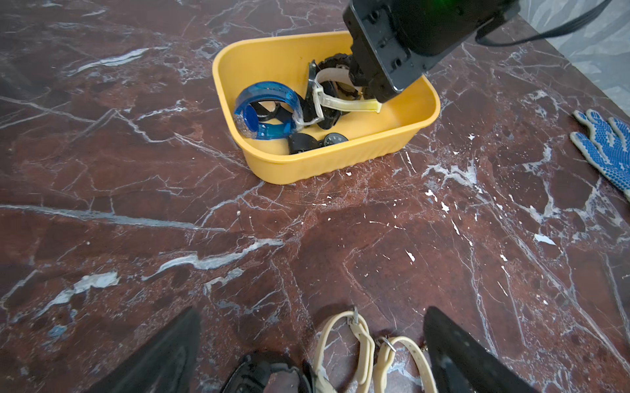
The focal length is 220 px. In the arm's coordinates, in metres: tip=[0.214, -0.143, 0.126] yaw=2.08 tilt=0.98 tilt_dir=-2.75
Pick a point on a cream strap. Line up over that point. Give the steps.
Cream strap: pixel (388, 351)
Spot straight below the gripper: (290, 323)
Offset right in the image ≈ 0.081 m
Offset up in the image ≈ -0.020 m
Image right, in the arm's axes = (cos(yaw), sin(yaw)) = (cos(2.08), sin(2.08)) = (-0.487, 0.873)
Image up, in the arm's axes = (-sin(yaw), cos(yaw)) = (-0.873, -0.487)
Move = offset right × image right + offset up × image up = 0.081 × (-0.487, 0.873) + (-0.020) × (-0.873, -0.487) = (-0.022, 0.080) m
Target = tip + move = (0.214, -0.143) + (-0.022, 0.080) = (0.192, -0.063) m
Length of the move = √((-0.022)² + 0.080²) = 0.083 m
Lined up to begin with (within 0.02 m)? 0.083 ≥ 0.02, so no
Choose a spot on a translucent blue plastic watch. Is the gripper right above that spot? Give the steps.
Translucent blue plastic watch: pixel (263, 90)
Spot straight below the gripper: (290, 323)
Offset right in the image ≈ -0.041 m
Offset up in the image ≈ 0.193 m
Image right, in the arm's axes = (cos(yaw), sin(yaw)) = (cos(2.08), sin(2.08)) = (-0.487, 0.873)
Image up, in the arm's axes = (-sin(yaw), cos(yaw)) = (-0.873, -0.487)
Move = offset right × image right + offset up × image up = -0.041 × (-0.487, 0.873) + 0.193 × (-0.873, -0.487) = (-0.149, -0.130) m
Target = tip + move = (0.214, -0.143) + (-0.149, -0.130) = (0.065, -0.273) m
Length of the move = √((-0.149)² + (-0.130)²) = 0.198 m
Lined up (within 0.02 m)? 0.198 ≥ 0.02, so no
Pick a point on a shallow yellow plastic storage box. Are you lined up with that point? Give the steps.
Shallow yellow plastic storage box: pixel (274, 59)
Spot straight below the gripper: (290, 323)
Offset right in the image ≈ -0.036 m
Offset up in the image ≈ 0.276 m
Image right, in the arm's axes = (cos(yaw), sin(yaw)) = (cos(2.08), sin(2.08)) = (-0.487, 0.873)
Image up, in the arm's axes = (-sin(yaw), cos(yaw)) = (-0.873, -0.487)
Move = offset right × image right + offset up × image up = -0.036 × (-0.487, 0.873) + 0.276 × (-0.873, -0.487) = (-0.223, -0.166) m
Target = tip + move = (0.214, -0.143) + (-0.223, -0.166) = (-0.009, -0.309) m
Length of the move = √((-0.223)² + (-0.166)²) = 0.278 m
Lined up (within 0.02 m)? 0.278 ≥ 0.02, so no
